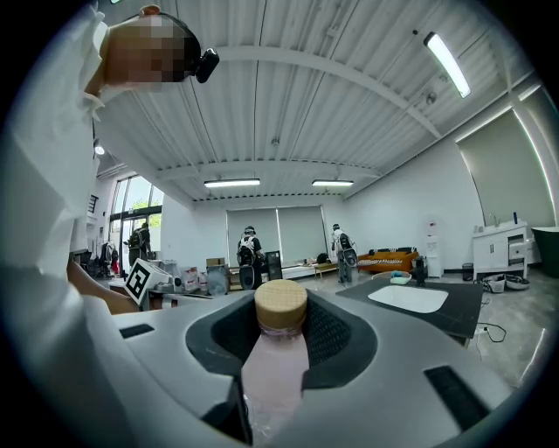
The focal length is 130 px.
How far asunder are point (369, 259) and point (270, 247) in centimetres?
335.2

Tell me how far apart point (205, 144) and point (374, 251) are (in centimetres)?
526.2

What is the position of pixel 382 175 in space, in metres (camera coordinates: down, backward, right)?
(-1.438, -3.139, 2.896)

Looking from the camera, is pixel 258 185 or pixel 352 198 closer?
pixel 258 185

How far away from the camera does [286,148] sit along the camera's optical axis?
7.626ft

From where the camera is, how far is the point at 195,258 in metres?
3.88

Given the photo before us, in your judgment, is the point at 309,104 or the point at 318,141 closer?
the point at 309,104

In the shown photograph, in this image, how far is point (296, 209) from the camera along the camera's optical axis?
16.268 ft

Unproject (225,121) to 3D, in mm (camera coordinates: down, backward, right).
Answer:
(-1524, -1548, -826)

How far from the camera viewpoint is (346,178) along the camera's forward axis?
3712 mm

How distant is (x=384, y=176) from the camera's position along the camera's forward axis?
322.7cm

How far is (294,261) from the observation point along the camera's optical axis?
467.5 cm

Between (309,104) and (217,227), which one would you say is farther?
(217,227)

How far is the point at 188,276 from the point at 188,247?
3.778ft

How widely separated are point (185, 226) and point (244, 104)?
4.19 metres

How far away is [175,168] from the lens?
2229mm

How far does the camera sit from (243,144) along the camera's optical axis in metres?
2.10

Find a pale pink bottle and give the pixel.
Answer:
(272,367)
